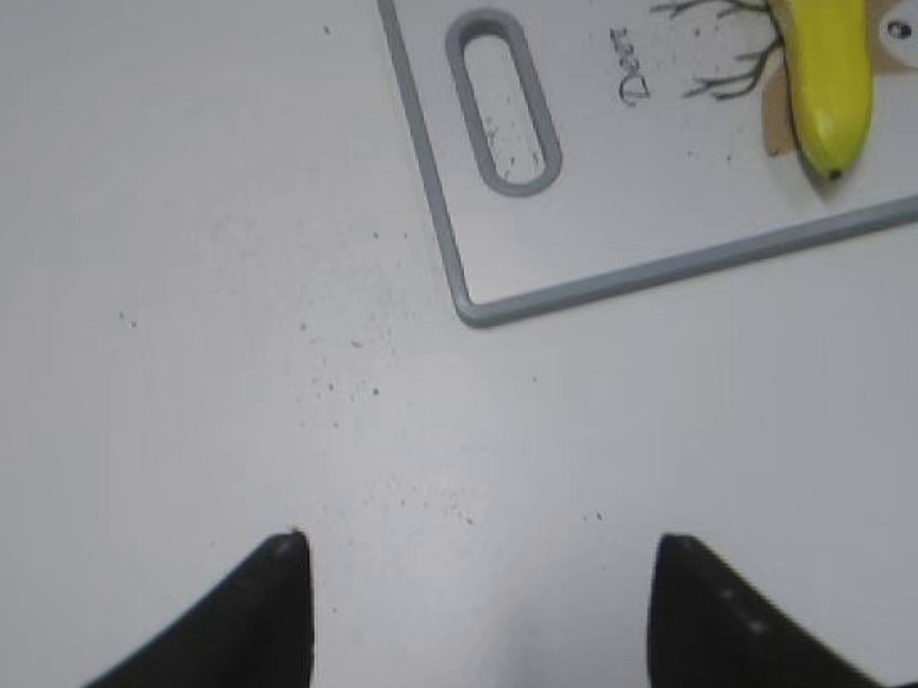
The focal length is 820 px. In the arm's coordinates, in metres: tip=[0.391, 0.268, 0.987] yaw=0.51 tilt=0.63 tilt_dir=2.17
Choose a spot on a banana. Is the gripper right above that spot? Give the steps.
Banana: at (824, 31)
Going straight down, the gripper lands at: (503, 593)
Offset right in the image ≈ 0.141 m
Offset up in the image ≈ 0.238 m
Image right, in the arm's axes = (cos(yaw), sin(yaw)) = (cos(0.51), sin(0.51)) = (0.873, 0.488)
Image up, in the arm's axes = (-sin(yaw), cos(yaw)) = (-0.488, 0.873)
Move = offset right × image right + offset up × image up = 0.141 × (0.873, 0.488) + 0.238 × (-0.488, 0.873) = (0.007, 0.277) m
New position = tip + move = (0.391, 0.268) + (0.007, 0.277) = (0.398, 0.545) m
Distance to move = √(0.007² + 0.277²) = 0.277 m
Lined up (within 0.02 m)? 0.277 ≥ 0.02, so no
